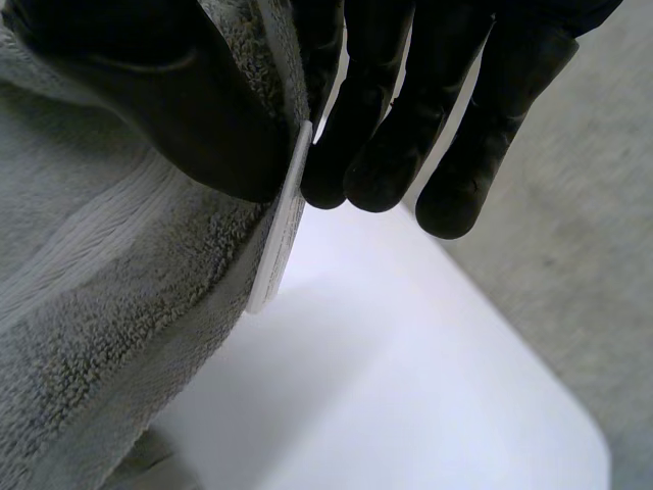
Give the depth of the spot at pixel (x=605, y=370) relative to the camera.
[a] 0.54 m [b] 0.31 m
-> a
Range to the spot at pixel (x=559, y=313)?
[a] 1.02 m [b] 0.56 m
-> b
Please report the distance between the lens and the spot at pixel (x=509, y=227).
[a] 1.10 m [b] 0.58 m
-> b
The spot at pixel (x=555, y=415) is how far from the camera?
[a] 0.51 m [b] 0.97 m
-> a
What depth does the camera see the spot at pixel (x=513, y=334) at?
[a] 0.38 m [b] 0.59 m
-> b
